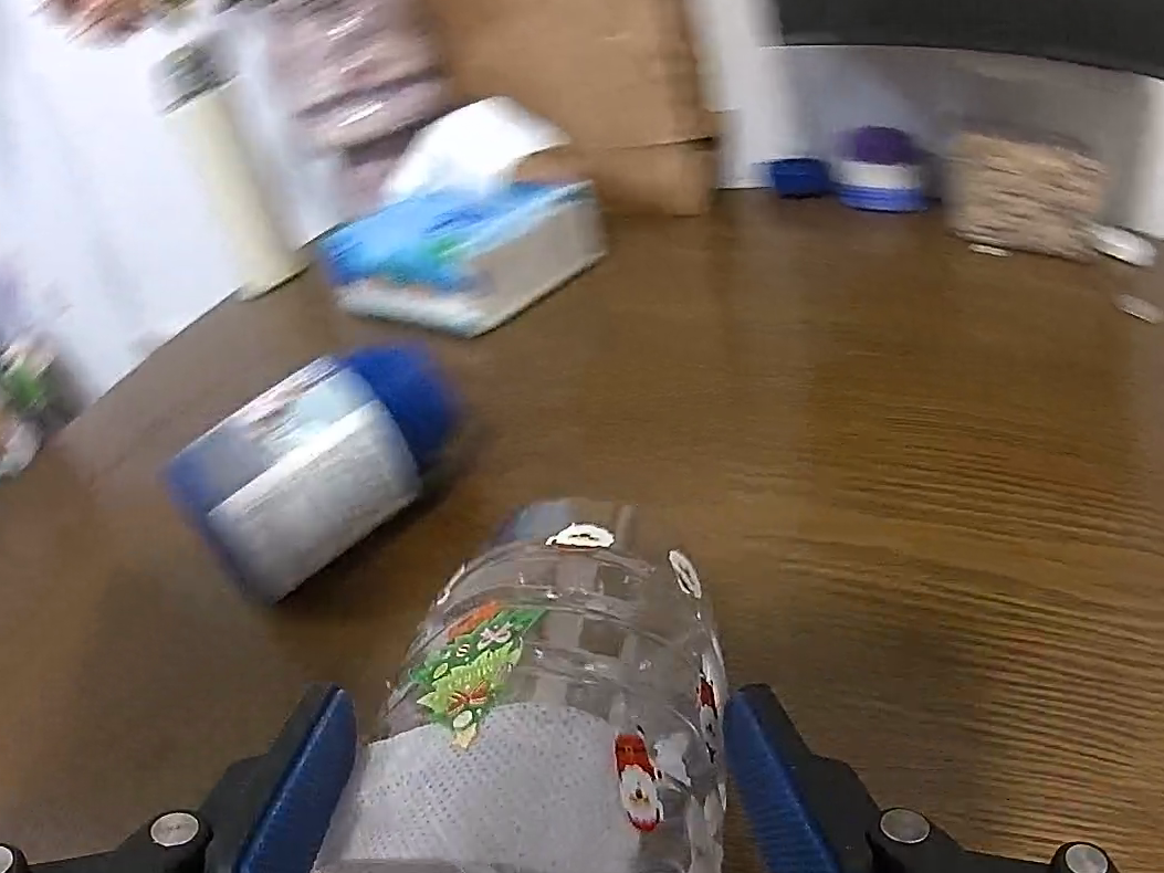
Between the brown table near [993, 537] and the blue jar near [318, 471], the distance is 0.214 metres.
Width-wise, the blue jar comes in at 0.060 metres.
